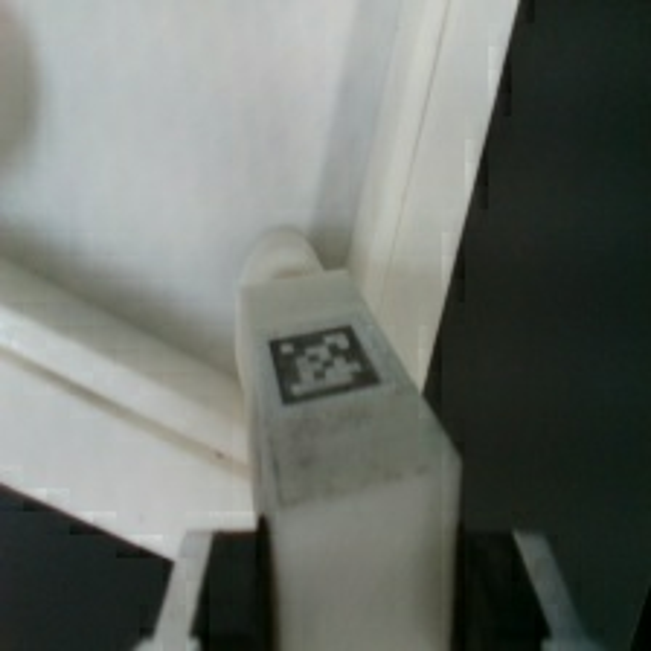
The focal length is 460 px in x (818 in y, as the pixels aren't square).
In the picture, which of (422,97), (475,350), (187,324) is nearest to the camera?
(422,97)

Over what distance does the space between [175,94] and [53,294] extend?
0.051 metres

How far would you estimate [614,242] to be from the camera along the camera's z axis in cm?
18.9

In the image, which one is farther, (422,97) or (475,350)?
(475,350)

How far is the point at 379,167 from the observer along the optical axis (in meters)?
0.148

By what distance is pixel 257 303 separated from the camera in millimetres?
103

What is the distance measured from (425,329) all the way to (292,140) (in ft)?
0.188

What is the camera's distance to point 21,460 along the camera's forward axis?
5.06 inches

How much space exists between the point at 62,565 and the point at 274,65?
4.85 inches

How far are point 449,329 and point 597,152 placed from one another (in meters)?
0.071

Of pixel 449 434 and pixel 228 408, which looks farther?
pixel 449 434

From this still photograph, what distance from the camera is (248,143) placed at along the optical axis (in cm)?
15.4

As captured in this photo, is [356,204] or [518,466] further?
[518,466]

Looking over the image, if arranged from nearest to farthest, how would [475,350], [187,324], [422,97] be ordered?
[422,97] < [187,324] < [475,350]

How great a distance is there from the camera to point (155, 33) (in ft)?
0.474

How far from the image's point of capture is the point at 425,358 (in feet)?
0.482

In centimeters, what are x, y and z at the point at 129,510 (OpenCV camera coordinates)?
(-5.9, 3.2, 13.6)

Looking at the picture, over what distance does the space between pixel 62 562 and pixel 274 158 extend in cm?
11.0

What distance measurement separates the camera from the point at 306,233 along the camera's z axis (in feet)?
0.528

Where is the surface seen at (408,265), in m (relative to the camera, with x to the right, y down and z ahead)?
(0.024, -0.009, 0.142)

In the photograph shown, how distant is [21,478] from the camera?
12.9 centimetres

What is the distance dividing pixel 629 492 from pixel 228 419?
18.1 cm

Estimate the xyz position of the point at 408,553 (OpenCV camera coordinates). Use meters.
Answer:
(0.013, 0.021, 0.074)
